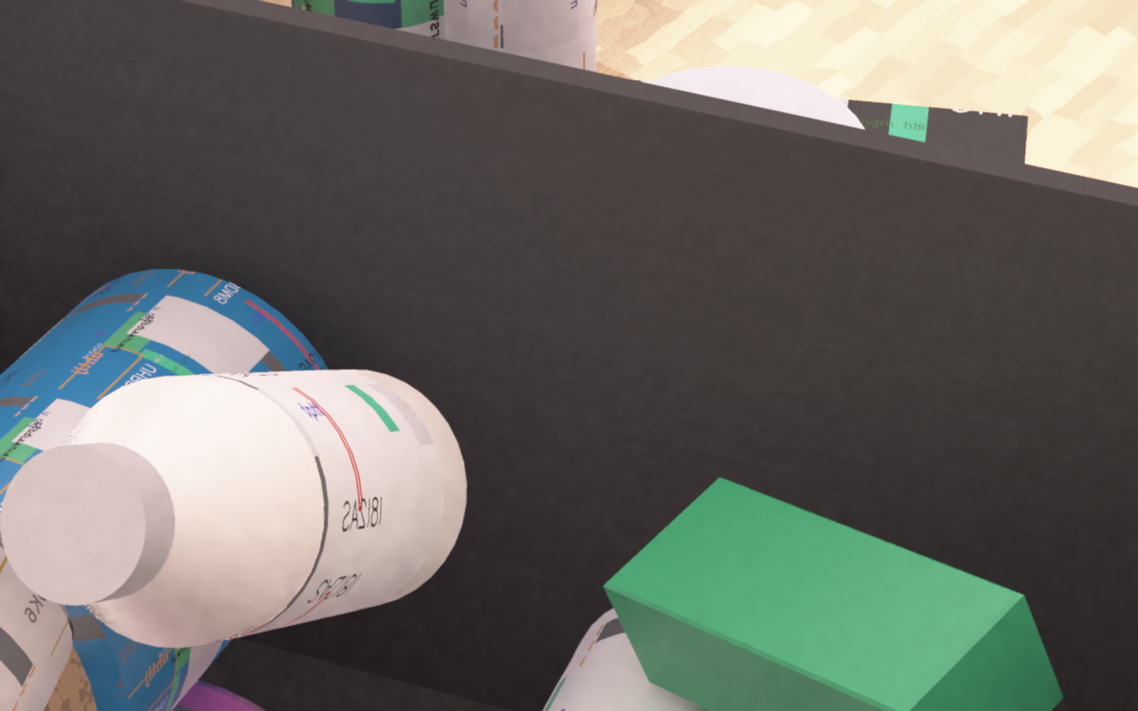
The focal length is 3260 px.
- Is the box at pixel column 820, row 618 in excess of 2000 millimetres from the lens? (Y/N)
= N
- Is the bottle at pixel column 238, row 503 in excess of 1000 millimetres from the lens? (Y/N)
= N
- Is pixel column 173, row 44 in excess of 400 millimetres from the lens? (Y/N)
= Y
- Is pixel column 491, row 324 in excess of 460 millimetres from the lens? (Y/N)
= Y
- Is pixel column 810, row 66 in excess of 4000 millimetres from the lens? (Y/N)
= N
